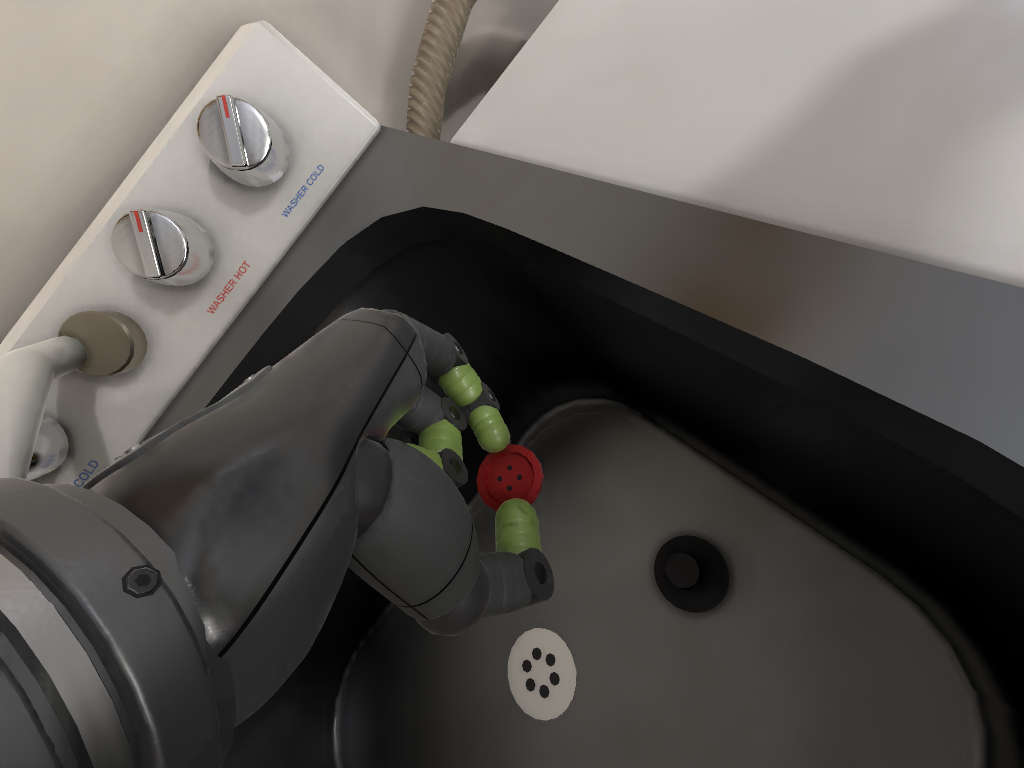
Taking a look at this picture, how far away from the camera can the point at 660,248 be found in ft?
0.476

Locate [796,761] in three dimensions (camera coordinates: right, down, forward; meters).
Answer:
(0.181, 0.241, 0.286)

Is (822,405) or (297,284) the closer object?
(822,405)

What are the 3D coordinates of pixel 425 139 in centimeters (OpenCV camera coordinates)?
(-5.2, -14.6, 26.8)

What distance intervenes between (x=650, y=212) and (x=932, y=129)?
0.107 metres

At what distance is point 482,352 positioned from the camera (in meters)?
0.386

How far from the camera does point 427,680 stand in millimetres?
442

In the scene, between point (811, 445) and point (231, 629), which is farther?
point (811, 445)

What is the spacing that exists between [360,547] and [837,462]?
164mm

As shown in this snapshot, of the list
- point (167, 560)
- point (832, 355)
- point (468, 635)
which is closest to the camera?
point (167, 560)

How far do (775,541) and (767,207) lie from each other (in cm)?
26.4

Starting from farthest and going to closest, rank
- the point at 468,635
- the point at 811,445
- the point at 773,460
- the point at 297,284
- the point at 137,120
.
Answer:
the point at 468,635, the point at 137,120, the point at 297,284, the point at 773,460, the point at 811,445

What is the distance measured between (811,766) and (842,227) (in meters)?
0.327

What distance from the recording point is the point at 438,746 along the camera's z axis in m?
0.411

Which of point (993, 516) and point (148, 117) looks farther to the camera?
point (148, 117)

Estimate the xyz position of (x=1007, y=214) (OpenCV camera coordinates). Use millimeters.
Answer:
(152, -52, 137)

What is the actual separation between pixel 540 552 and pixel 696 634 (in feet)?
0.864

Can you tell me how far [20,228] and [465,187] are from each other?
345 mm

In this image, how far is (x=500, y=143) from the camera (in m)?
0.307

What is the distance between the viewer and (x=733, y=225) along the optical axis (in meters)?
0.134

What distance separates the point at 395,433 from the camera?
0.174 metres

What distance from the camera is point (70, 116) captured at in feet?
1.019

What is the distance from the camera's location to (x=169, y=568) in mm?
60
